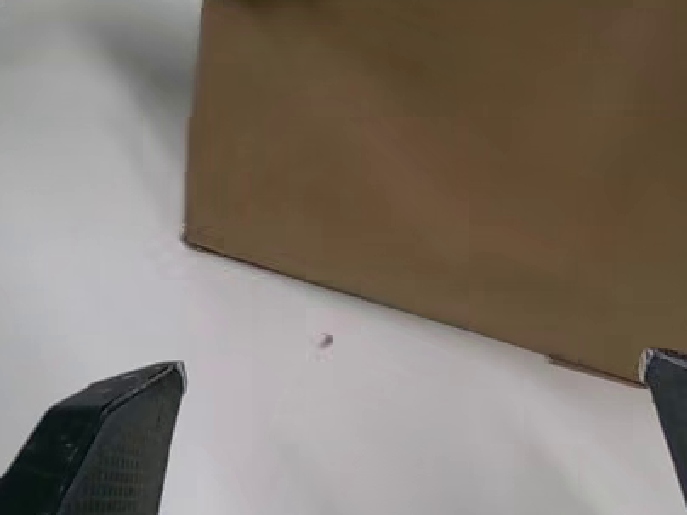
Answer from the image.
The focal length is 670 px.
Does the surface at (364, 361) fall at a range of less than 400 mm from the camera? Answer: yep
Could you tell me how far apart the surface at (315, 333) and the surface at (89, 507) really are in millimetres? A rough figure will do. Just the number. Answer: 187
delta depth the surface at (150, 243) vs the surface at (114, 483) in millimetres? A rough figure will do. Just the number. Answer: 200
Say the depth of the surface at (89, 507). In millimetres, please. A rough figure will do. Just the number. Answer: 65
Find the depth of the surface at (648, 272). In millimetres, please. A rough figure will do. Just the number. Answer: 216
How far away from the viewer does the surface at (208, 230) sit in millimetres? A rough figure will do. Just the number. Answer: 261
